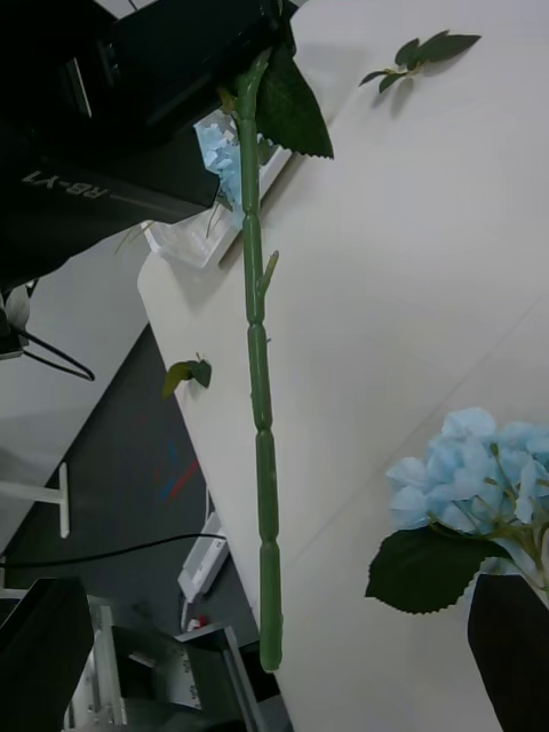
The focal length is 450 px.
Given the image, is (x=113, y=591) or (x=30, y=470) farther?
(x=30, y=470)

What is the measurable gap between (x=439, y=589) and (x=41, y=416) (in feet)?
10.209

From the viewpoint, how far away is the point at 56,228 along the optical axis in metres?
0.161

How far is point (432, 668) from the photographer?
34.8cm

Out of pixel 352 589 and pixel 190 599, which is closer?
pixel 352 589

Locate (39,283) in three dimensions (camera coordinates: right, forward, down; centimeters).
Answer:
(-124.7, 243.1, -46.1)

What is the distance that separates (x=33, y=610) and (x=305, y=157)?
765 mm

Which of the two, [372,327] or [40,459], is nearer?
[372,327]

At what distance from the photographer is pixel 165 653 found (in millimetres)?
644

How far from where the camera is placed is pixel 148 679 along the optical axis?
0.635 metres

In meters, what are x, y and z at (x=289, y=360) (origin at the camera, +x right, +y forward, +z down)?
(0.028, 0.598, -0.009)

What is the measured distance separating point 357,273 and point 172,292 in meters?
0.507

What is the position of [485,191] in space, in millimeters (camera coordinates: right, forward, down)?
(221, 454, -180)

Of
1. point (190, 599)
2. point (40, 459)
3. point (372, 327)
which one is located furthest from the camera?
point (40, 459)

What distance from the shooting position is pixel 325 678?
412 millimetres

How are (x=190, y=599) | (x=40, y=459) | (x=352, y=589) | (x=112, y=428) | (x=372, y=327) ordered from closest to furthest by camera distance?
(x=352, y=589) < (x=372, y=327) < (x=190, y=599) < (x=112, y=428) < (x=40, y=459)

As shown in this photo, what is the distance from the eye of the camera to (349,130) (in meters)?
0.665

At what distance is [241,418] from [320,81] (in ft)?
1.976

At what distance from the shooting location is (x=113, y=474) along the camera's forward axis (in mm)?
2590

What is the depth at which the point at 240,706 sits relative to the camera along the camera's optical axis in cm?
66.6

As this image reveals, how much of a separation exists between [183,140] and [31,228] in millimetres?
68

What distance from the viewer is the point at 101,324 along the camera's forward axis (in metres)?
2.742

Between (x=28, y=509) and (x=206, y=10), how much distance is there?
154.43 inches
